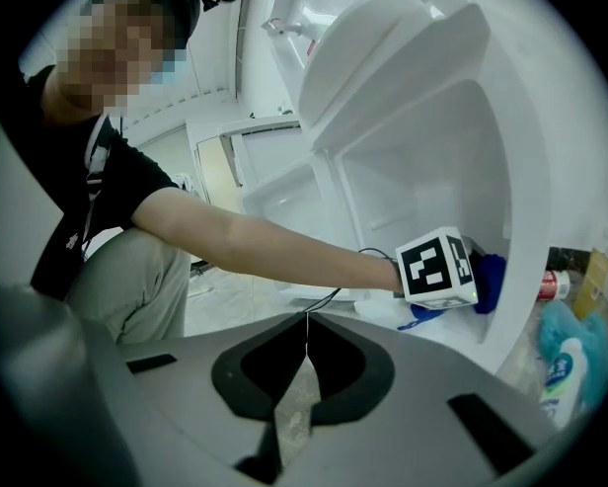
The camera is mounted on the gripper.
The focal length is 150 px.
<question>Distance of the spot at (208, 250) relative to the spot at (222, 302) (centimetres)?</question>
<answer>64.9 cm</answer>
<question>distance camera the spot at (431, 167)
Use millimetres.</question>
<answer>225 mm</answer>
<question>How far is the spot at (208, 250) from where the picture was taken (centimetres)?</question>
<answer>17.9 cm</answer>
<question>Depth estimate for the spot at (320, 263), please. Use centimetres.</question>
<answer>17.8 cm</answer>
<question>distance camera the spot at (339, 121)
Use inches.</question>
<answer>6.6 in</answer>
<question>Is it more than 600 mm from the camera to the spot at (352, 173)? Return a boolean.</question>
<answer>false</answer>
